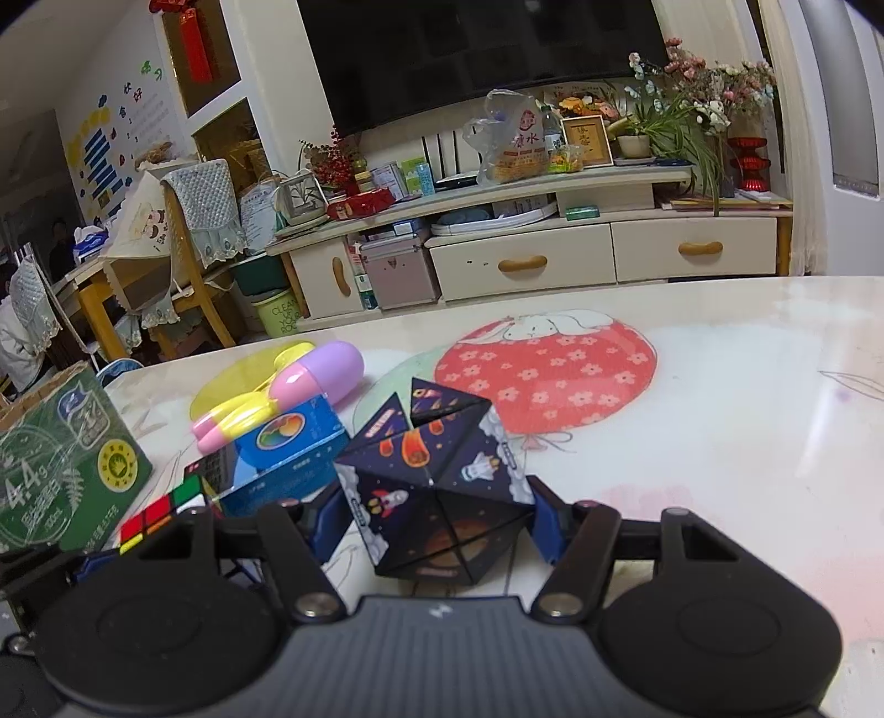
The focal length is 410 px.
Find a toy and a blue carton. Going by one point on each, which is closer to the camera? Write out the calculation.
Toy: at (440, 497), depth ~ 10.5 cm
Blue carton: at (283, 459), depth ~ 19.5 cm
Comparison: 10.5 < 19.5
Answer: toy
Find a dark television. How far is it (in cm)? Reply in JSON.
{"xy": [388, 58], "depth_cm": 107.4}
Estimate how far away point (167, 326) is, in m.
1.529
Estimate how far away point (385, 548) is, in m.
0.112
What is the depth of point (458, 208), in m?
1.193
